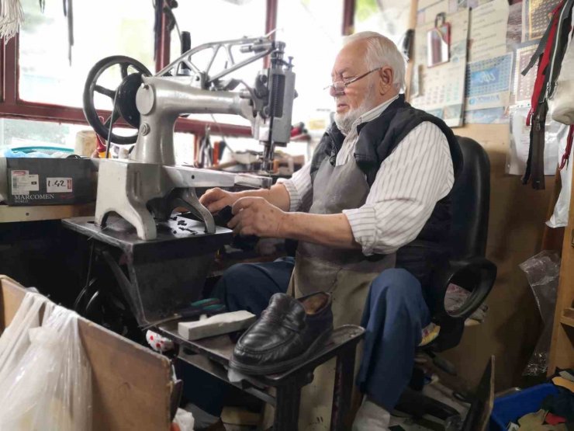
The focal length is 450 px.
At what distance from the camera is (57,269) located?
56.4 inches

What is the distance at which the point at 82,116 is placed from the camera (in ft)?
6.44

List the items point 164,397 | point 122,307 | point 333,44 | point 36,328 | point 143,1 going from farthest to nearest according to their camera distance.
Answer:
point 333,44 > point 143,1 > point 122,307 > point 36,328 > point 164,397

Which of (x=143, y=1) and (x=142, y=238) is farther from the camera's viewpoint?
(x=143, y=1)

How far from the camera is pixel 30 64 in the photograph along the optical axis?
184 centimetres

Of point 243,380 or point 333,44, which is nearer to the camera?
point 243,380

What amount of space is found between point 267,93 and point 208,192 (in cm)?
34

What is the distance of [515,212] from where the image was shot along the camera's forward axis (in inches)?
71.5

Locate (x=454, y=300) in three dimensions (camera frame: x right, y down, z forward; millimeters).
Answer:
(579, 291, 1558)

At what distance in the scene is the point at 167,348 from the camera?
3.95 ft

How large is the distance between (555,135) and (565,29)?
368 millimetres

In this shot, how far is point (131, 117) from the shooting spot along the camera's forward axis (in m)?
1.26

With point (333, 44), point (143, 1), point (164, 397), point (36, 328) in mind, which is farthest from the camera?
point (333, 44)

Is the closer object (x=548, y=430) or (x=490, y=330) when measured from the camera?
(x=548, y=430)

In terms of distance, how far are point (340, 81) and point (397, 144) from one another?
0.31 meters

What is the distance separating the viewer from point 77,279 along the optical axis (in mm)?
1474

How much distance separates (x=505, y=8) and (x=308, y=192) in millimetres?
1117

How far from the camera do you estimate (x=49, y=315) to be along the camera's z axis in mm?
953

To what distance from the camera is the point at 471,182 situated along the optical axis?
5.15 feet

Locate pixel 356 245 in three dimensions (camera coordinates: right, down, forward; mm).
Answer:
(180, 76, 1171)

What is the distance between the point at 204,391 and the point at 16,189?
2.43 ft

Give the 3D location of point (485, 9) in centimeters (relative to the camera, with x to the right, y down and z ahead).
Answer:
(83, -86, 190)

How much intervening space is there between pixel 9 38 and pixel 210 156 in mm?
1010
